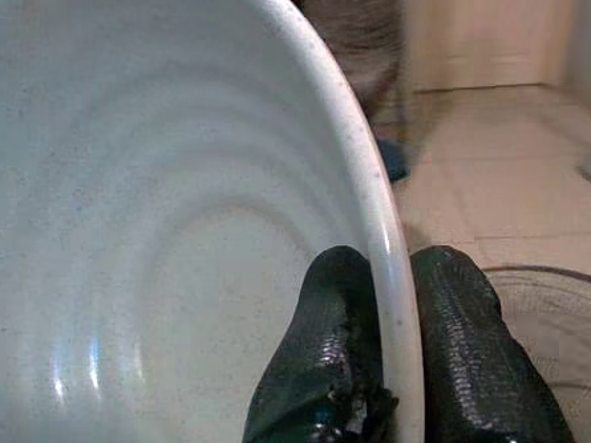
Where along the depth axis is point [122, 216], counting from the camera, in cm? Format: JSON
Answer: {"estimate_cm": 14.9}
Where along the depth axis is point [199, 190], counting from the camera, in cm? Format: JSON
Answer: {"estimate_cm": 13.6}
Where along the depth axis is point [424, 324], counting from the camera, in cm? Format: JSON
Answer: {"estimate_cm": 6.9}
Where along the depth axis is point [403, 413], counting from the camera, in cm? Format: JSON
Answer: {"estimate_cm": 6.0}
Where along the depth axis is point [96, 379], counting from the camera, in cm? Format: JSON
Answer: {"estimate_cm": 15.1}
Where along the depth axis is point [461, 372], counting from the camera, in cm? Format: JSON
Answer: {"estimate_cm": 6.0}
